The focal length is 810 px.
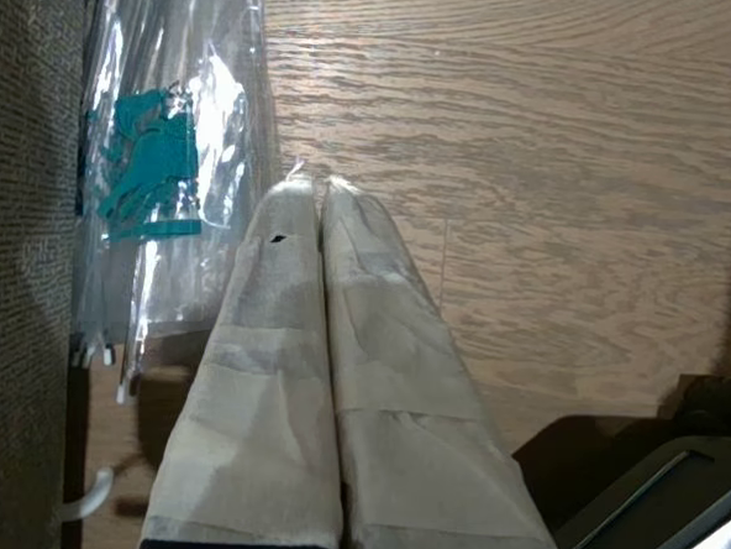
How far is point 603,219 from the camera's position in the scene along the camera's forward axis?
66.9 centimetres

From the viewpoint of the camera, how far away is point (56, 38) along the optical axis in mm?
413

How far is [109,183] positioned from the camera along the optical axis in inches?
20.68

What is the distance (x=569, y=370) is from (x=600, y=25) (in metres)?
0.272

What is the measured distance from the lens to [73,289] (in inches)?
20.54

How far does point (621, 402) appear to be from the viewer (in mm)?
689

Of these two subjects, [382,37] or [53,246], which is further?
[382,37]

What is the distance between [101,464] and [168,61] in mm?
322

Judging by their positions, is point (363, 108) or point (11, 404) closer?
point (11, 404)

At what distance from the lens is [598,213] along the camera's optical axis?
2.191ft

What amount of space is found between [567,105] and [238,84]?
0.264 m

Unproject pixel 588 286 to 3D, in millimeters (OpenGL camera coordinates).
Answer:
(173, -9, -674)

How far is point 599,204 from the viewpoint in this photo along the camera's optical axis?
0.667 m

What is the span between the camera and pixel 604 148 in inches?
26.05

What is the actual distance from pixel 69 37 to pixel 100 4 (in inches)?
5.03

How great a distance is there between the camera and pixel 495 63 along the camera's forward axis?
64.4 centimetres

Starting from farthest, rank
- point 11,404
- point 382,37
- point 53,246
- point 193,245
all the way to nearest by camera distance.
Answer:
point 382,37
point 193,245
point 53,246
point 11,404

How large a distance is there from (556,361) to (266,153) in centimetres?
28.8

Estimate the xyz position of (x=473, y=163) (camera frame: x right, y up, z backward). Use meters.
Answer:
(0.082, 0.087, -0.651)

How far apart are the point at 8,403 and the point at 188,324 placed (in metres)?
0.175

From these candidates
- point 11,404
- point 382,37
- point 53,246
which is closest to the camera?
point 11,404

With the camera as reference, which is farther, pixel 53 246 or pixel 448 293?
pixel 448 293

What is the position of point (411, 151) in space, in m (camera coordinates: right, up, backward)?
(0.034, 0.097, -0.644)
